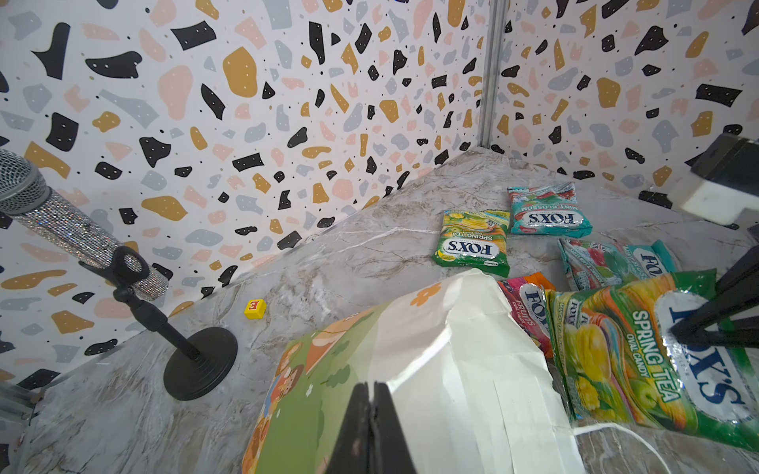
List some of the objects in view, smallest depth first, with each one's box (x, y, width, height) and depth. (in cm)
1. red candy bag: [498, 272, 58, 86], 41.7 cm
2. teal candy bag: [559, 238, 121, 53], 41.8 cm
3. black microphone stand: [79, 246, 158, 155], 43.1 cm
4. small yellow cube: [244, 299, 22, 20], 48.9 cm
5. teal candy bag: [508, 182, 84, 55], 51.4 cm

